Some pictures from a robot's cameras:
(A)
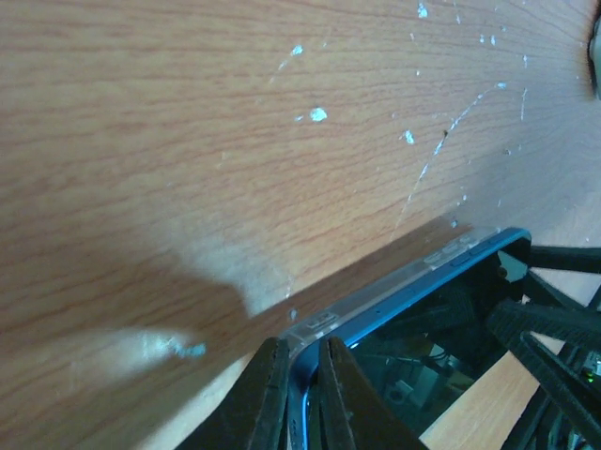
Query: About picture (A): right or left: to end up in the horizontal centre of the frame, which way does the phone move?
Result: left
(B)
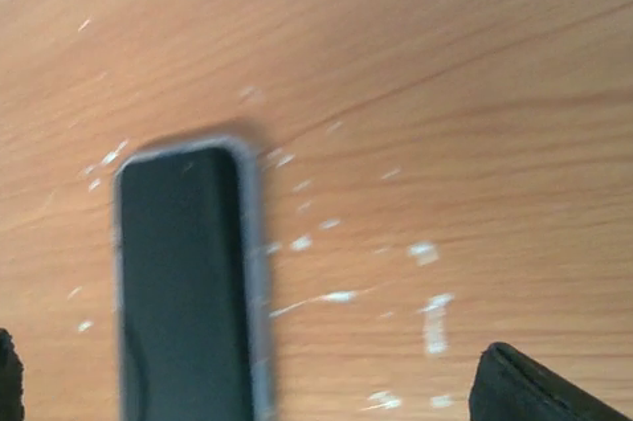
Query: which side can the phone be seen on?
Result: left
